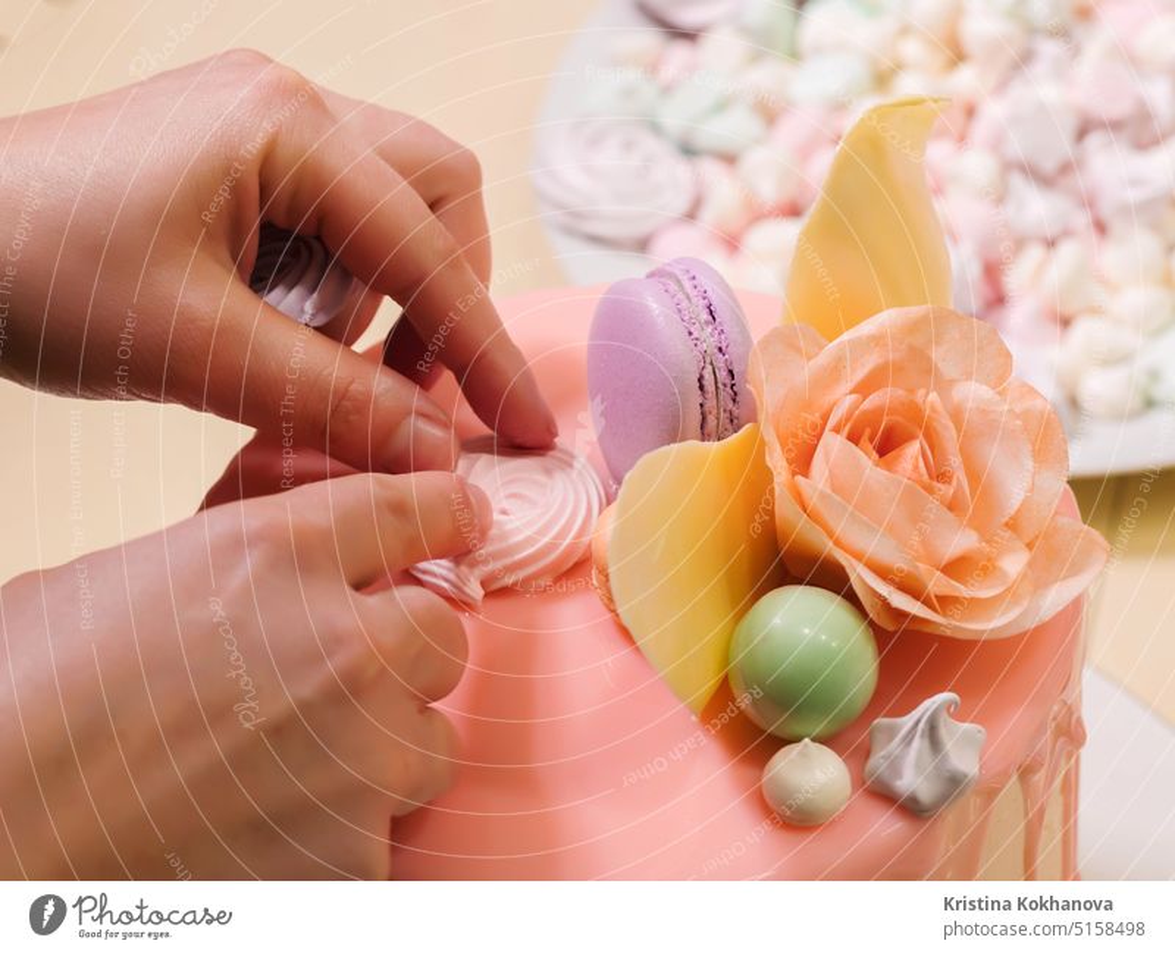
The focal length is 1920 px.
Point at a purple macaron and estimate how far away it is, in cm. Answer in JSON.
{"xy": [667, 361], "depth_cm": 39.9}
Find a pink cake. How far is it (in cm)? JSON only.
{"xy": [698, 777], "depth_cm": 39.5}
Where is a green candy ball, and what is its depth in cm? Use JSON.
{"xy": [802, 662], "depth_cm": 37.6}
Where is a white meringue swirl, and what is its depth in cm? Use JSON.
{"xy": [522, 522], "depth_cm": 42.1}
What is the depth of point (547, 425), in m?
0.438
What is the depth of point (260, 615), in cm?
39.4
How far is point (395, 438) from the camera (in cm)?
42.1
